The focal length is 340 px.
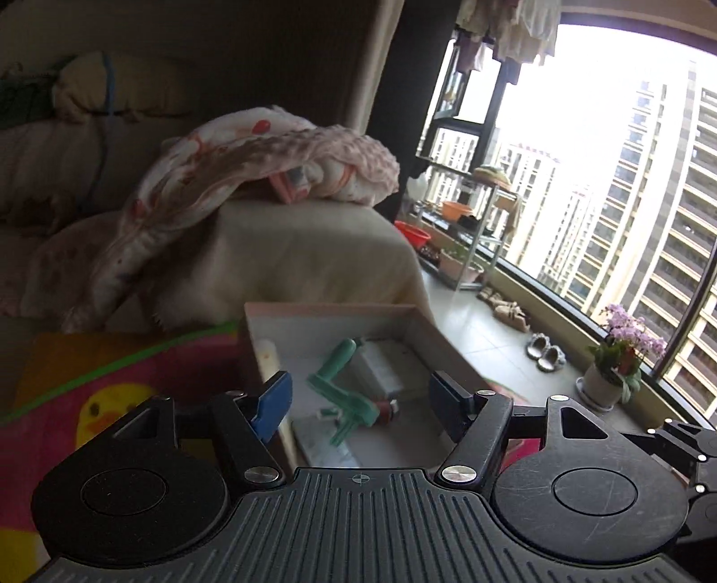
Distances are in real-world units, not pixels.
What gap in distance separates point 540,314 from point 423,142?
2027 millimetres

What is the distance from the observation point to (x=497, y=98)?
7.161 ft

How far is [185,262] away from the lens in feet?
1.037

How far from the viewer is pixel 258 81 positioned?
2.648ft

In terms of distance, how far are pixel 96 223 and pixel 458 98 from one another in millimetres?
2603

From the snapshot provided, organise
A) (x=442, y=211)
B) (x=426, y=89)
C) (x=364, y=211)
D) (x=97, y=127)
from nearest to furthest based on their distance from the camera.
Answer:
(x=364, y=211)
(x=97, y=127)
(x=426, y=89)
(x=442, y=211)

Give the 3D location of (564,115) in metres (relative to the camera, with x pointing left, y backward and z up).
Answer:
(-1.476, -1.819, 1.300)

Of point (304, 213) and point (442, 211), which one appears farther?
point (442, 211)

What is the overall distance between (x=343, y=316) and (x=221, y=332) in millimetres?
134

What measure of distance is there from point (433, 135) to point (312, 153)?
9.816 ft

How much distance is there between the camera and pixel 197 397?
0.844ft

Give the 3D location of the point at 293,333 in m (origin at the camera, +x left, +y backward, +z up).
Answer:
(0.065, -0.323, -0.037)

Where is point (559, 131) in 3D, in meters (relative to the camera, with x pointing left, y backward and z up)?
(-1.456, -1.897, 1.197)

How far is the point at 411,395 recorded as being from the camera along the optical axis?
0.316 metres

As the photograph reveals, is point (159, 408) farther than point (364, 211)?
No

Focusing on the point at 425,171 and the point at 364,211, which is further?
the point at 425,171

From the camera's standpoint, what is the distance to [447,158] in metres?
2.786

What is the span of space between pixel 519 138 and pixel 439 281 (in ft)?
4.349

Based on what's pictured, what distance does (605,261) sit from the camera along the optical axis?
1812 millimetres

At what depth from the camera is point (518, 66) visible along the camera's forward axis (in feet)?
5.240

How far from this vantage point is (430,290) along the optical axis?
2107mm

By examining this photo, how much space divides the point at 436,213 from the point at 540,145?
3.265 ft

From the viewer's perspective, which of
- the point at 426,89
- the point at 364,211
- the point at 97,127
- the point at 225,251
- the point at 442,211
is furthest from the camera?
the point at 442,211
